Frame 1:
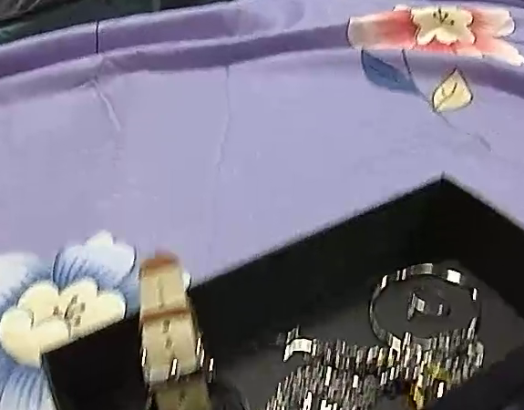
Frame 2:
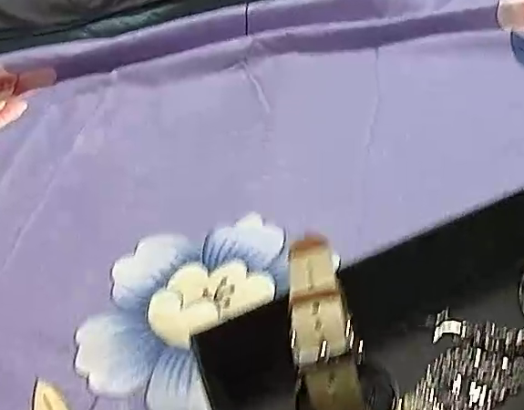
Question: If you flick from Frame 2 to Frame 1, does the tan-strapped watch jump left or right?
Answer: left

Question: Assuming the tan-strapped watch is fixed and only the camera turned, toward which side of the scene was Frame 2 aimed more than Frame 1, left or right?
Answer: left

